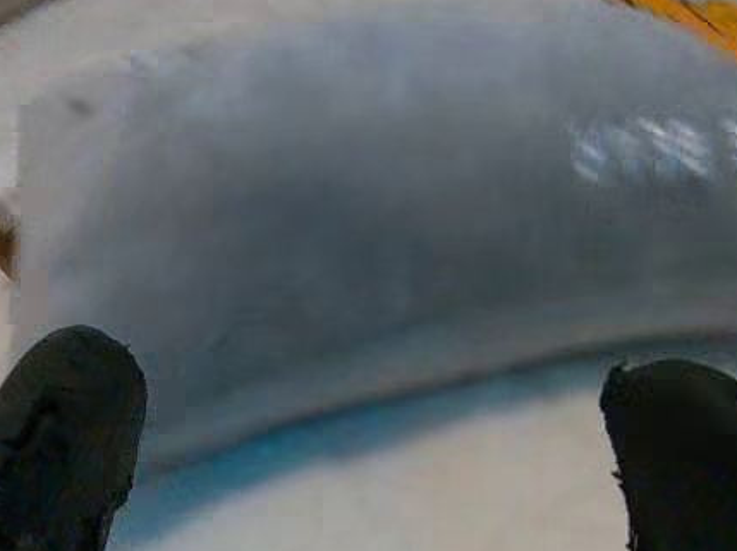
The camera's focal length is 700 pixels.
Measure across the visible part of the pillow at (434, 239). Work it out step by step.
Physical span ≈ 16.6 cm
Edge pixels: (381, 15), (468, 377)
Span in the image = sqrt((468 - 381)^2 + (377 - 15)^2) = 372 px
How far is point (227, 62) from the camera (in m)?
0.281
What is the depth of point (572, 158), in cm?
26.8
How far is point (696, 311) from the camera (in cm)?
31.1
